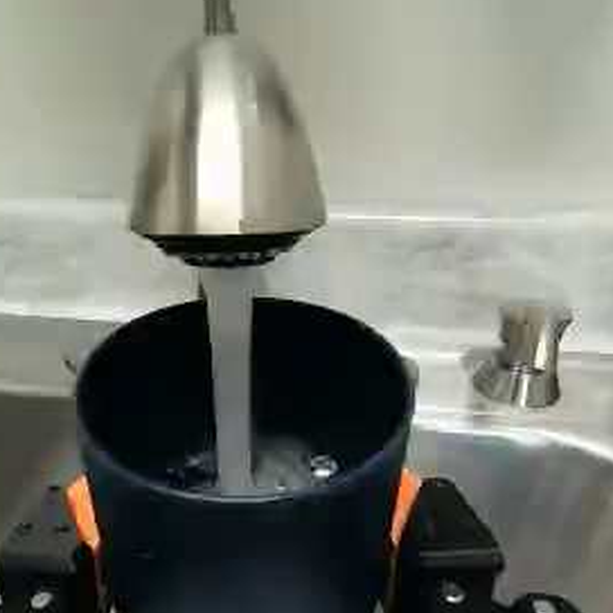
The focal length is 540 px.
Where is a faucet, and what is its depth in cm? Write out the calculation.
Location: (519, 375)
Endpoints: (514, 405), (529, 300)
Span in the image = √((529 - 514)² + (405 - 300)²) = 106 px
Physical span ≈ 6.6 cm
Depth = focal length × physical span / span in the image = 540 × 6.6 / 106 = 33.6 cm
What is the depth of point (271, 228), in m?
0.120
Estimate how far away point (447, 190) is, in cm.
40.2
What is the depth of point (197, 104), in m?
0.130
